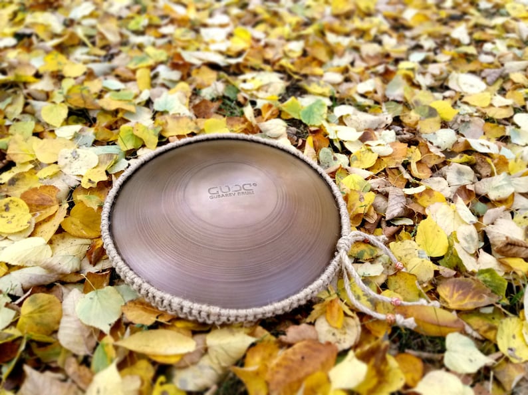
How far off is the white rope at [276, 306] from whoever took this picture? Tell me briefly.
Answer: About 675 millimeters.
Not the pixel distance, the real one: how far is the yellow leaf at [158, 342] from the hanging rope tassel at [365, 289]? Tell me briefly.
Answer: Around 254 millimeters, point to point.
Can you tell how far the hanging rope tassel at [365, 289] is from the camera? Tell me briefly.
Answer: Approximately 705 millimeters.
